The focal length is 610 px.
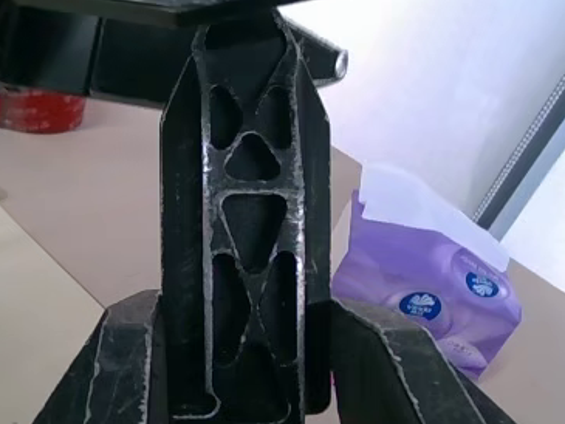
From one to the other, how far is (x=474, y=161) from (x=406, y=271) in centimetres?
51.8

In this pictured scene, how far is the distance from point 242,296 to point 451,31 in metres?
0.85

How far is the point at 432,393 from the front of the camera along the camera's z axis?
6.9cm

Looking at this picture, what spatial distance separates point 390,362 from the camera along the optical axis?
73mm

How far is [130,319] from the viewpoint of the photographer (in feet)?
0.26

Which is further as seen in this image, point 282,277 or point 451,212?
point 451,212

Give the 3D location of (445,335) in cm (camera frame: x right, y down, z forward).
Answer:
(10.8, 8.3, 42.1)

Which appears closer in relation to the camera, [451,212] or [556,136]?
[451,212]

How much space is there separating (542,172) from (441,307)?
51.0 centimetres

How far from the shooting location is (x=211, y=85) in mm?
92

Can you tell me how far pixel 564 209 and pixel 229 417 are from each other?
834mm

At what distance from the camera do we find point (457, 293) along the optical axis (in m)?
0.41

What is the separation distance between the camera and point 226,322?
0.288 ft

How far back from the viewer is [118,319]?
7.8cm

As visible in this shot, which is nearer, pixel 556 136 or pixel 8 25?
pixel 8 25

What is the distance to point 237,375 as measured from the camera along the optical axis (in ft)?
0.29

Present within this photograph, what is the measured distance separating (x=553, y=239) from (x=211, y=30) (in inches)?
32.89

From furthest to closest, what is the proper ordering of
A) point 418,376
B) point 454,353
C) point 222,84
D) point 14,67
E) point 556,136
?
point 556,136 > point 454,353 > point 14,67 > point 222,84 > point 418,376

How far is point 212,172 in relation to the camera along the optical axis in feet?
0.30

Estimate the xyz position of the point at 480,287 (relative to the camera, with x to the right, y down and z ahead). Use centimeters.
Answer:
(12.9, 5.0, 41.5)

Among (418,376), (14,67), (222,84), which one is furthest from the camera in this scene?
(14,67)

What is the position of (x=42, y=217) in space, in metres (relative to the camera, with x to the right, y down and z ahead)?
(-0.164, 0.003, 0.402)

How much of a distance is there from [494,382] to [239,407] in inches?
15.03
